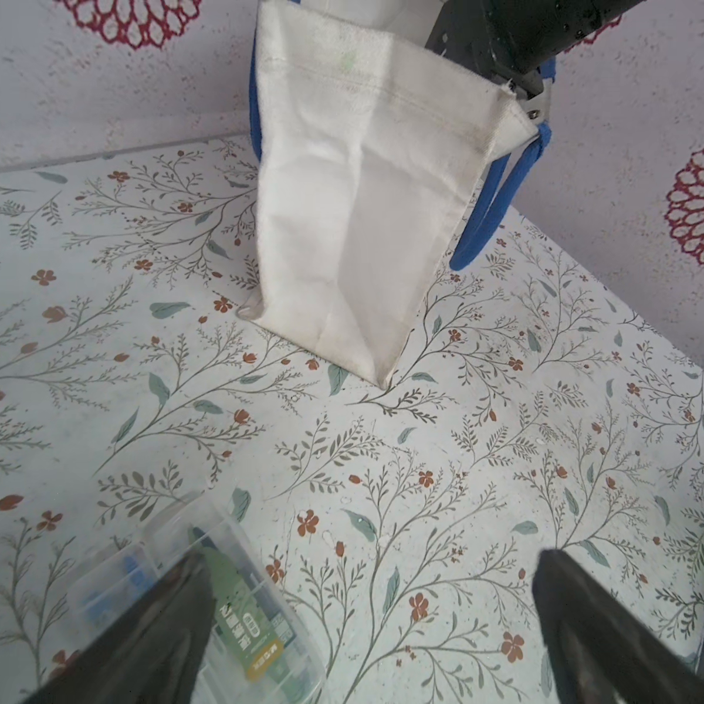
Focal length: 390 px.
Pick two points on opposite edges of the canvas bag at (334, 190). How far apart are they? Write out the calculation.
Actual size: about 23.1 cm
Opposite edges: (264, 327), (410, 43)
Apparent size = sqrt((410 - 264)^2 + (327 - 43)^2) = 319 px
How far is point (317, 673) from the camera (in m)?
0.232
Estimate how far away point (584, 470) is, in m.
0.381
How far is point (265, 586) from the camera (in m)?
0.245
